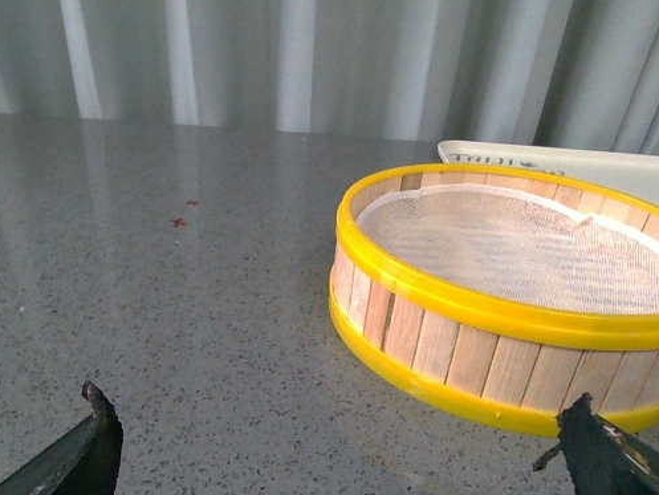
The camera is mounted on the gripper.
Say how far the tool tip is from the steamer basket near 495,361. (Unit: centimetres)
The Euclidean distance from the gripper fingertips to the steamer basket near 495,361 is 16 centimetres.
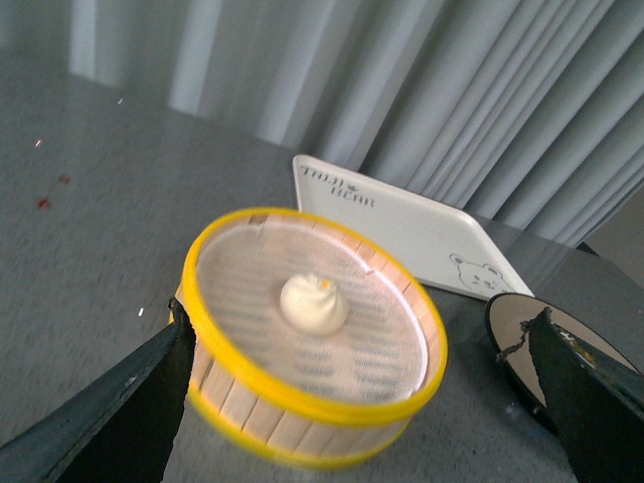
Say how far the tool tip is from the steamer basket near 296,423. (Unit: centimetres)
The Euclidean distance from the gripper fingertips to the steamer basket near 296,423 is 16 centimetres.
